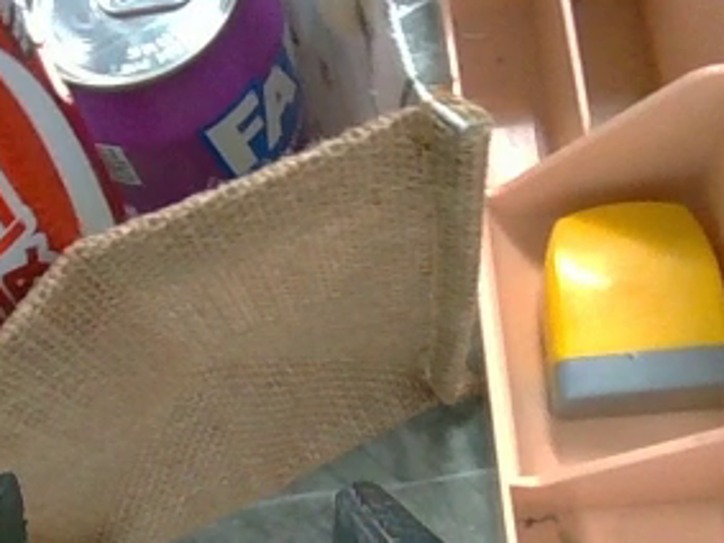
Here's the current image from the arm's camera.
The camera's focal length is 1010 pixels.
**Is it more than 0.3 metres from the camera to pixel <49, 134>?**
no

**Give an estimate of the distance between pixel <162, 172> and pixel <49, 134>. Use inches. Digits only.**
3.5

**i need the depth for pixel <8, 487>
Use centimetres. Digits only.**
12.3

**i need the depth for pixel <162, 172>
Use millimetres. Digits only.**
247

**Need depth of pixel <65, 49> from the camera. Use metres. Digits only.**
0.227

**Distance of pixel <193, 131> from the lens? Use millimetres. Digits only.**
236

